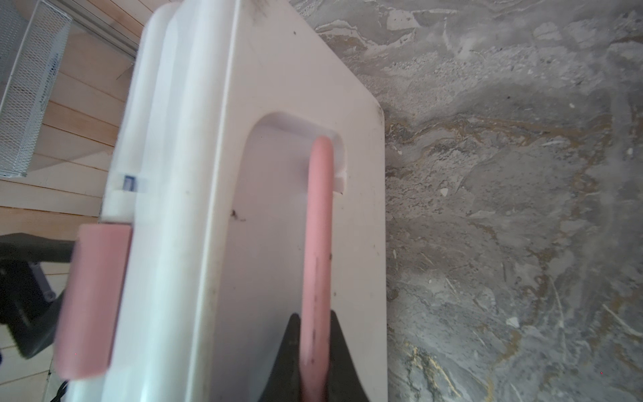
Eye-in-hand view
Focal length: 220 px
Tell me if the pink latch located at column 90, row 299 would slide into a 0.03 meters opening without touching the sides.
yes

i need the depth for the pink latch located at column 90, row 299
0.071 meters

